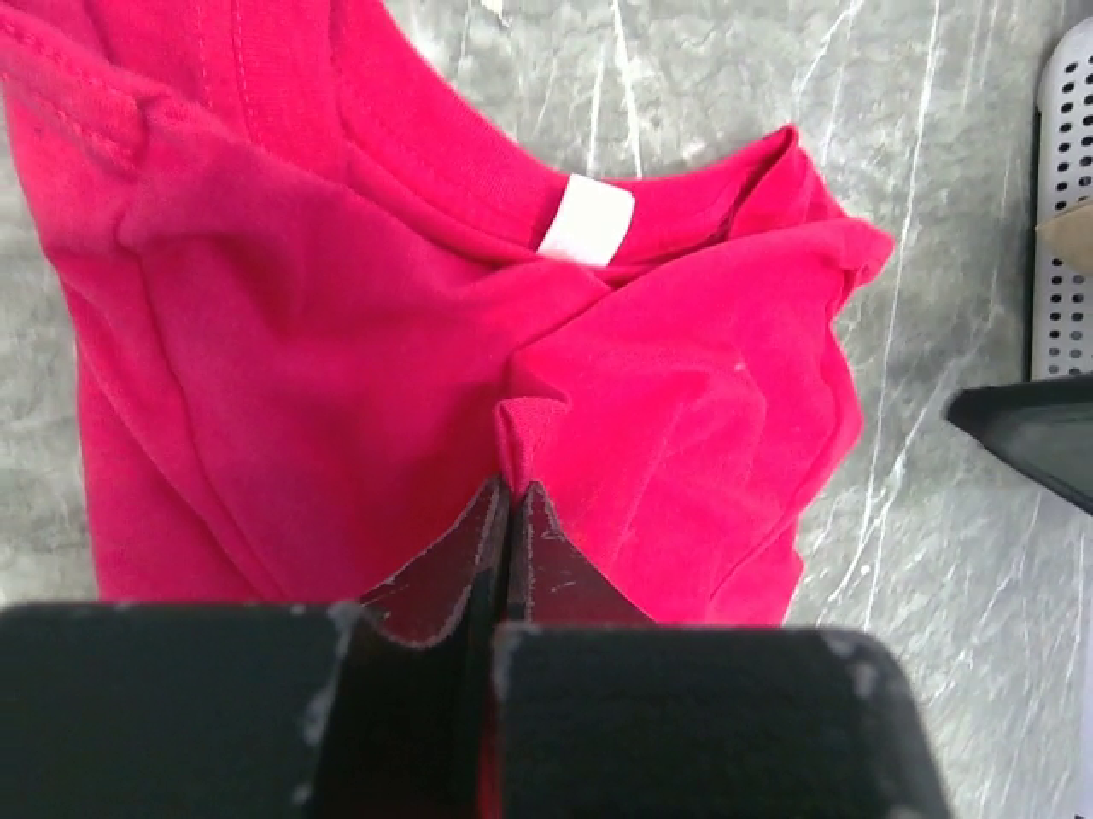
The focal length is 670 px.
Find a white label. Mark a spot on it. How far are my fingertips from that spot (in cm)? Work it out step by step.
Where the fingertips would meet: at (517, 493), depth ~ 14.9 cm
White label: at (586, 234), depth ~ 18.5 cm
Forward = object depth - fingertip depth = 18.5 - 14.9 = 3.6 cm
Right of the fingertips ~ 1.8 cm
Down from the fingertips ~ -6.7 cm
Total distance = sqrt(forward**2 + right**2 + down**2) = sqrt(3.6**2 + 1.8**2 + (-6.7)**2) = 7.8 cm
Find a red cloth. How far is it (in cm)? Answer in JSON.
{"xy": [328, 333], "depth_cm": 14.8}
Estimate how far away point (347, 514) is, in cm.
15.3
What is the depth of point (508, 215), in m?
0.17
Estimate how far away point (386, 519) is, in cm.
15.9
